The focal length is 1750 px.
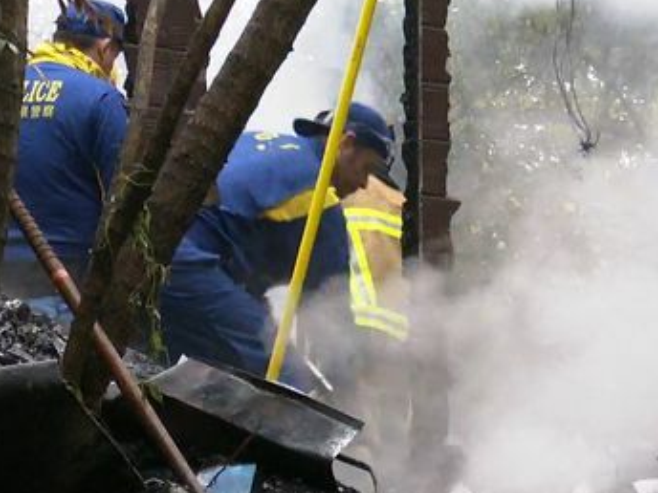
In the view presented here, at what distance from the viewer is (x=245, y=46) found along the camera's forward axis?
381 cm

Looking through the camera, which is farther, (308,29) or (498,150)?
(498,150)

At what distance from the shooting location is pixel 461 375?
31.5 feet

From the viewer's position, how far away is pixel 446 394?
878 cm

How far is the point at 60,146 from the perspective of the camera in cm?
710

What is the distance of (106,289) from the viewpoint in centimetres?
376

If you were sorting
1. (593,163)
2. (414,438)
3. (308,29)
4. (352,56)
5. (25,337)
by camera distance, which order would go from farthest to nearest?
(593,163)
(308,29)
(414,438)
(352,56)
(25,337)

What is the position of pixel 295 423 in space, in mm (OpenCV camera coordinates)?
(-92, 489, 4838)

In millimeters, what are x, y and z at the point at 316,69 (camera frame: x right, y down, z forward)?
(-111, -1577, 15647)

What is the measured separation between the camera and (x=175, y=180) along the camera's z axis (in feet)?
12.8

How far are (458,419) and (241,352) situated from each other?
245 centimetres

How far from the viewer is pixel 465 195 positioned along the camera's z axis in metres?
24.1

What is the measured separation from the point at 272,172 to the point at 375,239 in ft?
4.05

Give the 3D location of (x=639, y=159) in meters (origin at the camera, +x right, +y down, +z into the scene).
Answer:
(3.68, -1.03, 20.79)

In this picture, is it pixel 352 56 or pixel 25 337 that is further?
pixel 352 56

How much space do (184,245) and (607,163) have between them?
556 inches

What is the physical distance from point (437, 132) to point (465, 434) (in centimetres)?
192

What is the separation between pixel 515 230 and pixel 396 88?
9.18 ft

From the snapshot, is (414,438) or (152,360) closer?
(152,360)

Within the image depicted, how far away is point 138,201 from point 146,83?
0.60m

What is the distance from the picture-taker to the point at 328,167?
719cm

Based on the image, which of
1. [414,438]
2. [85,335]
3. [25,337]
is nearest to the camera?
[85,335]

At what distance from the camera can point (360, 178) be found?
8.55 meters
